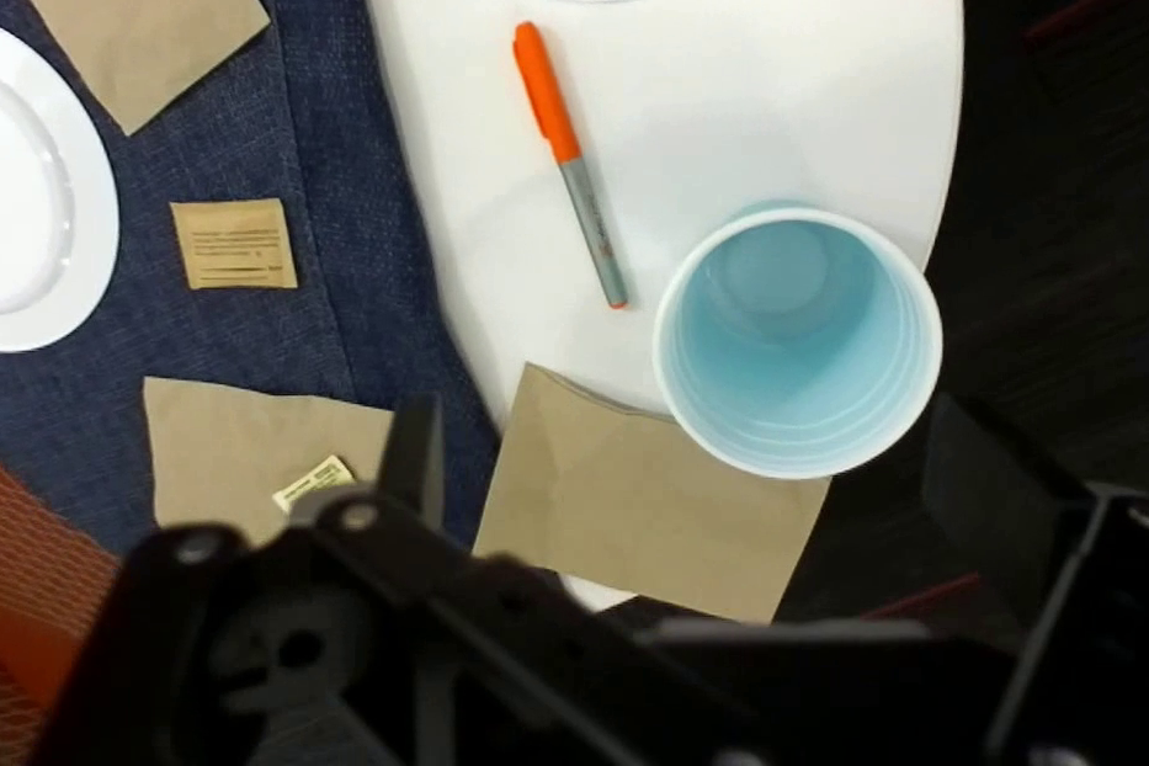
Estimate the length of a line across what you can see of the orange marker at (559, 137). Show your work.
True span ~ 13.7 cm
Edge pixels: (520, 25), (618, 308)
Apparent span = sqrt((618 - 520)**2 + (308 - 25)**2) = 299 px
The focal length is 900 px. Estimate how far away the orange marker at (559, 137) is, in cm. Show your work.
Distance from the camera = focal length * true span / apparent span = 900 * 13.7 / 299 = 41.2 cm
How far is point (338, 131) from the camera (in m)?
0.433
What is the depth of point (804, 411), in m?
0.360
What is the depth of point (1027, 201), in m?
1.072
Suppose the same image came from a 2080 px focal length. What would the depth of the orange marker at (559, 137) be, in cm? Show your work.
Distance from the camera = focal length * true span / apparent span = 2080 * 13.7 / 299 = 95.3 cm
